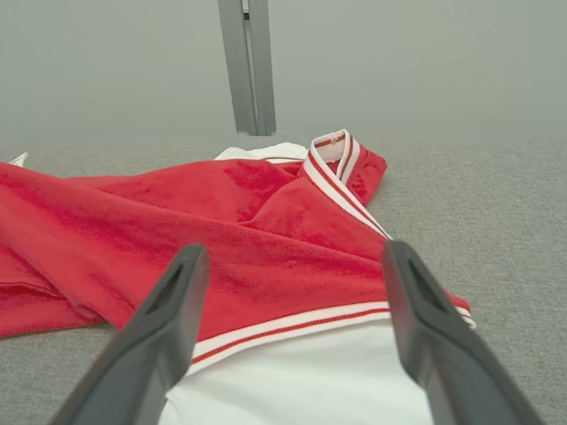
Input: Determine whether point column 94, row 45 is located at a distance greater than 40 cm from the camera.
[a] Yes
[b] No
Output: [a] Yes
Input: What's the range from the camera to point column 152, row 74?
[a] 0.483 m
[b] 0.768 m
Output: [b] 0.768 m
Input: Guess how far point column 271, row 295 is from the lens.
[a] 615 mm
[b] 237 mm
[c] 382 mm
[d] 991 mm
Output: [b] 237 mm
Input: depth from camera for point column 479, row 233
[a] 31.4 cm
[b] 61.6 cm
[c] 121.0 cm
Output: [a] 31.4 cm
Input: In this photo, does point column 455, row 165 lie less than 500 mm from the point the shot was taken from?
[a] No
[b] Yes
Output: [b] Yes
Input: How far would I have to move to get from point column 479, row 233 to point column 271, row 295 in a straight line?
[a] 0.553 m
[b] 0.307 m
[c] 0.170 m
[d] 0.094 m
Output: [c] 0.170 m
